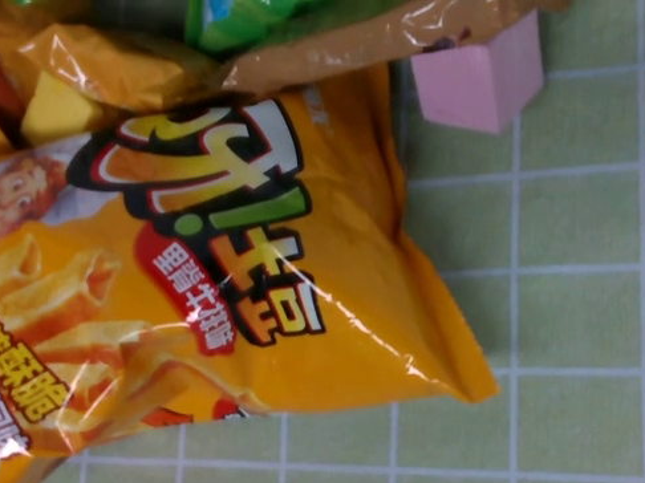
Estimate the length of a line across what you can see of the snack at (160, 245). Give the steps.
Real size ≈ 12.0 cm
Edge pixels: (125, 123), (210, 419)
Size in the image = √((210 - 125)² + (419 - 123)²) = 308 px
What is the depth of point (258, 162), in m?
0.285
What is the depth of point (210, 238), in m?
0.270
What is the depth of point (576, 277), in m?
0.315
